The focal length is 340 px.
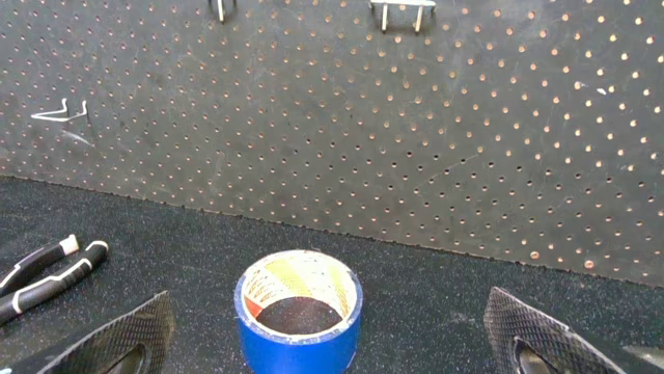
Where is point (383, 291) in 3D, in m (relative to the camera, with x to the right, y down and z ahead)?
(0.049, 0.094, 0.315)

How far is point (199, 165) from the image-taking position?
0.396 meters

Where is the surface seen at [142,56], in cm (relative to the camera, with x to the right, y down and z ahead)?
(-19.9, -14.2, 35.8)

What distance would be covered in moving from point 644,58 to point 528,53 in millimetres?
82

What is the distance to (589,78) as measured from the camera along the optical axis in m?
0.274

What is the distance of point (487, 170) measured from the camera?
0.323 meters

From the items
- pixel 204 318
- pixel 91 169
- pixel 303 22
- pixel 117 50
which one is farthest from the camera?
pixel 91 169

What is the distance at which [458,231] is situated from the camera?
35.5 centimetres

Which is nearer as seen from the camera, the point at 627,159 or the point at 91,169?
the point at 627,159

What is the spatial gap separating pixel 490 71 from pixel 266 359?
0.286 metres

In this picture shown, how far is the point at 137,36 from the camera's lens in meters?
0.350

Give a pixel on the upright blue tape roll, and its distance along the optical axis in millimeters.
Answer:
(299, 305), 296 millimeters

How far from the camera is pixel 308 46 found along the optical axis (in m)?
0.315

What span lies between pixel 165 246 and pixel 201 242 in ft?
0.119

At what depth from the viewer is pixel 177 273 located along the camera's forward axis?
32.4 centimetres

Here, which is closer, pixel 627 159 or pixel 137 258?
pixel 627 159

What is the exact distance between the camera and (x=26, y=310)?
278 millimetres

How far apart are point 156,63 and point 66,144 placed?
0.185 metres
